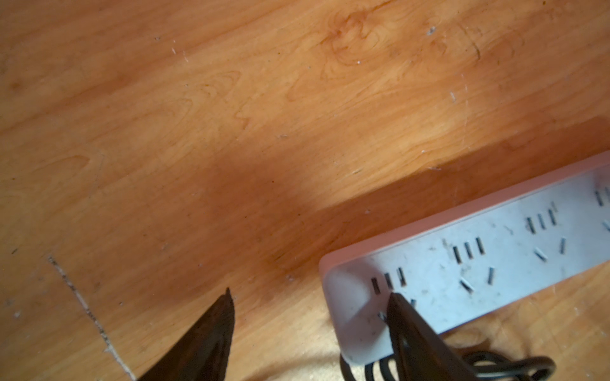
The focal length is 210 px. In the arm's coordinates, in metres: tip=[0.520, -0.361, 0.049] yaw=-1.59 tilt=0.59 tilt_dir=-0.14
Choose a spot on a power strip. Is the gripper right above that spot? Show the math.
Power strip: pixel (495, 263)
Going straight down, the gripper lands at: (305, 285)
Gap right in the image ≈ 0.089 m
Gap up in the image ≈ 0.015 m
Image right, in the arm's axes = (cos(yaw), sin(yaw)) = (cos(-1.59), sin(-1.59)) = (-0.019, -1.000)
Image up, in the arm's axes = (-sin(yaw), cos(yaw)) = (1.000, -0.019)
Move = gap right × image right + gap up × image up = 0.089 × (-0.019, -1.000) + 0.015 × (1.000, -0.019) = (0.013, -0.089) m
Goal = tip + move = (0.520, -0.361) + (0.013, -0.089) = (0.533, -0.450) m
Distance to move = √(0.013² + (-0.089)²) = 0.090 m
Lined up (within 0.02 m)? 0.090 ≥ 0.02, so no
